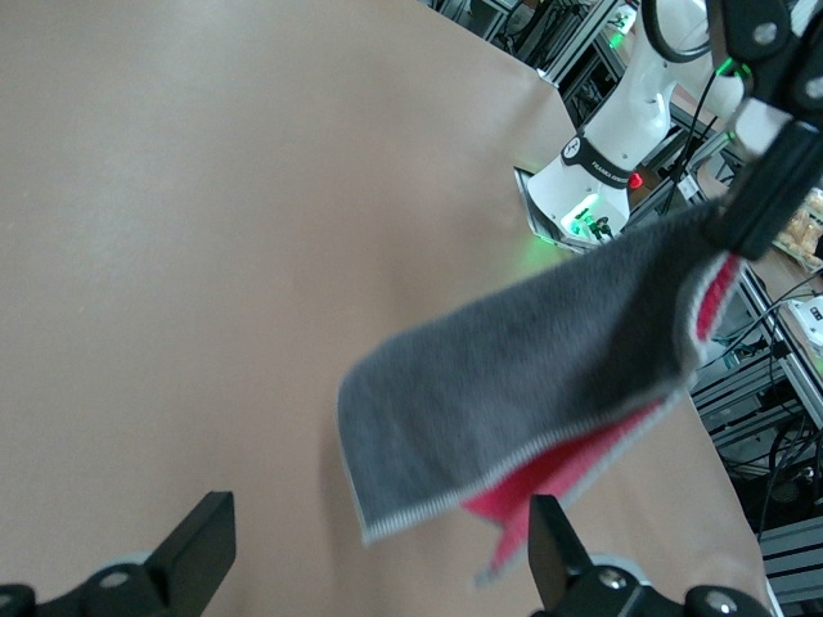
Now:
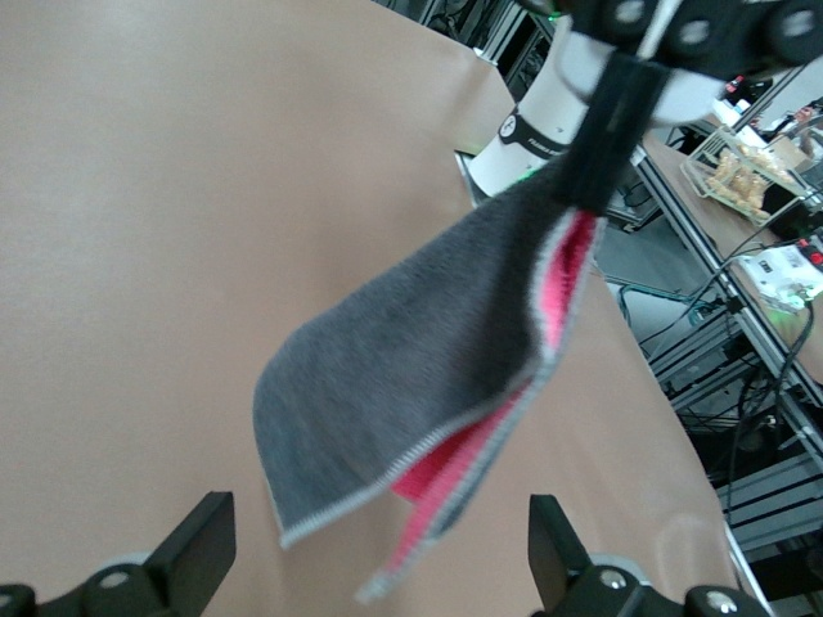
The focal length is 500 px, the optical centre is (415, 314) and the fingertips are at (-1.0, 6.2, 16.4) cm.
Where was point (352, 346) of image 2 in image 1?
[466, 355]
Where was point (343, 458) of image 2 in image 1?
[438, 460]
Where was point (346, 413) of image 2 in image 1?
[450, 417]
